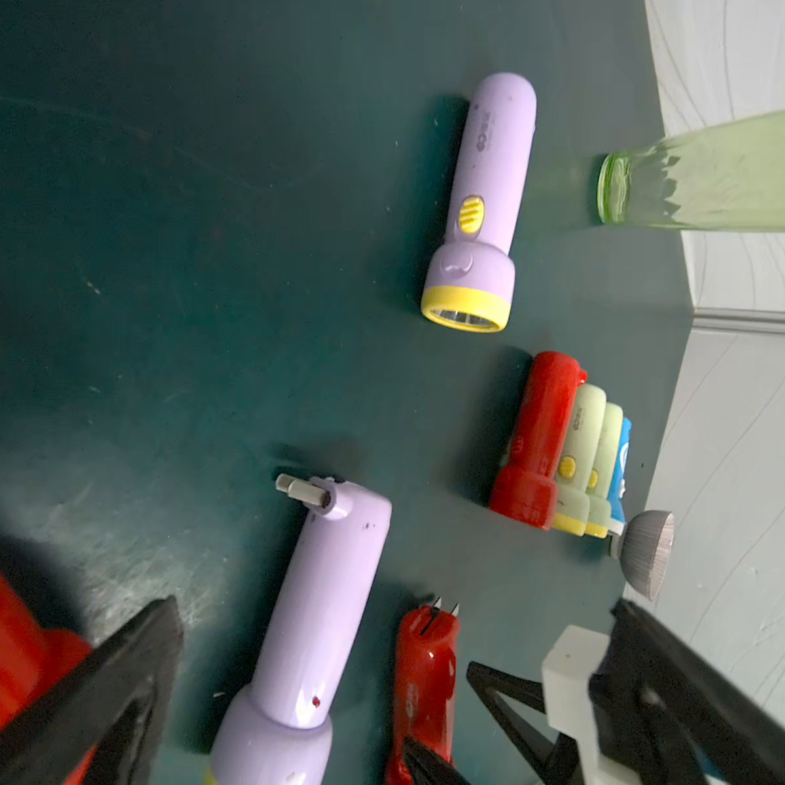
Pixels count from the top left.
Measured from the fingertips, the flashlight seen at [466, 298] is 14.7 cm away.
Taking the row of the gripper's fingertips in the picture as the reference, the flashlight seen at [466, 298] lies above it.
